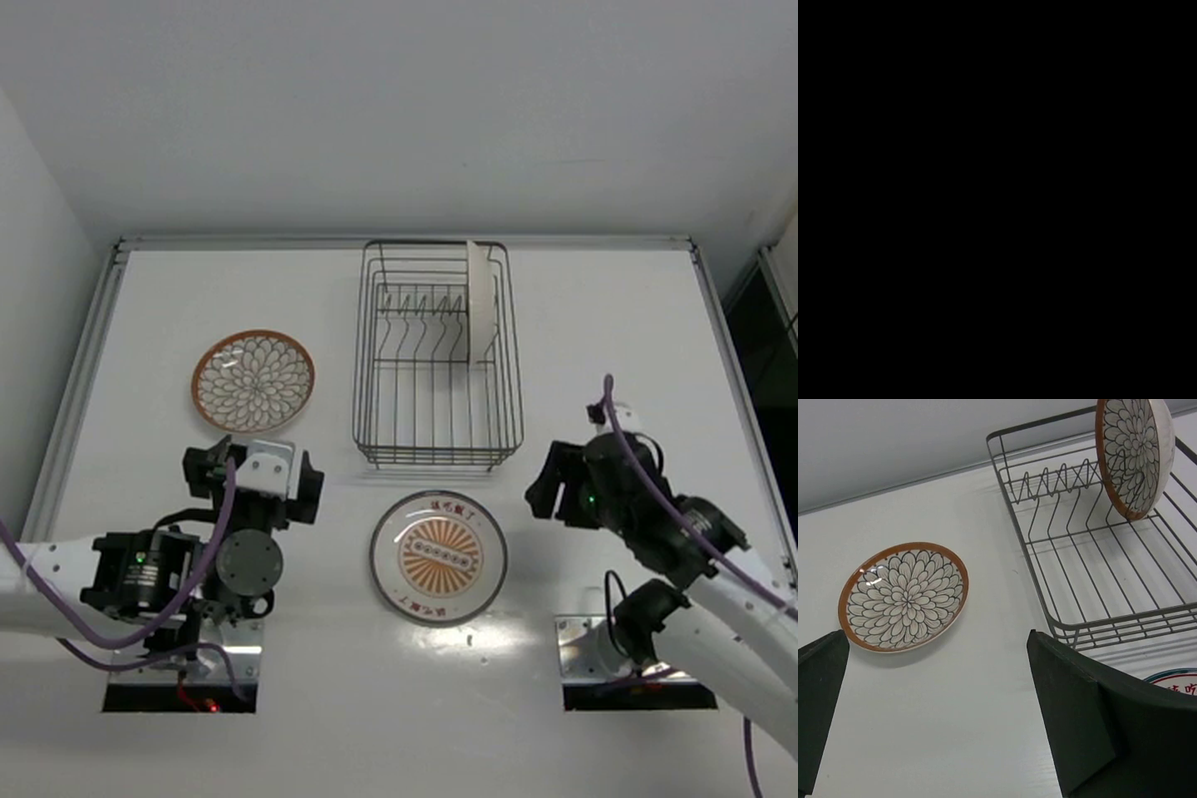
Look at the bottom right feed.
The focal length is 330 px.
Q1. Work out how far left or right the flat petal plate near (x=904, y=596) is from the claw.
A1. It's 2.6 inches left.

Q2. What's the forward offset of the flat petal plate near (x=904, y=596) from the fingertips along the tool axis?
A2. The flat petal plate near (x=904, y=596) is 10.1 inches ahead.

